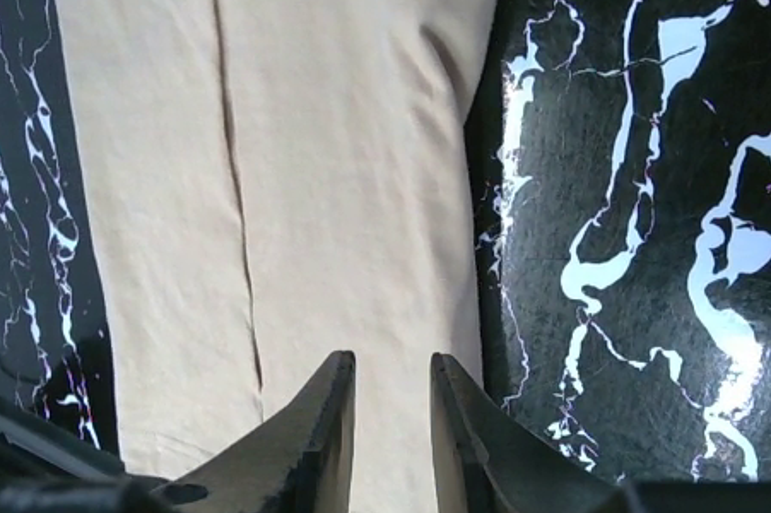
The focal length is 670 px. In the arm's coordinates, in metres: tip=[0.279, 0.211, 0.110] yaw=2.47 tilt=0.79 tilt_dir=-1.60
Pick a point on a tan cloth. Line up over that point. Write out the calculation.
Tan cloth: pixel (276, 24)
Going straight down, the gripper lands at: (540, 269)
Gap right in the picture ≈ -0.107 m
Gap up in the picture ≈ 0.085 m
Picture right, in the arm's axes = (cos(yaw), sin(yaw)) = (cos(2.47), sin(2.47)) = (-0.783, 0.622)
Picture up, in the arm's axes = (-sin(yaw), cos(yaw)) = (-0.622, -0.783)
Move = gap right × picture right + gap up × picture up = -0.107 × (-0.783, 0.622) + 0.085 × (-0.622, -0.783) = (0.031, -0.133) m
Target = tip + move = (0.279, 0.211) + (0.031, -0.133) = (0.310, 0.078) m
Length of the move = √(0.031² + (-0.133)²) = 0.137 m
Lined up already (within 0.02 m)? 0.137 ≥ 0.02, so no
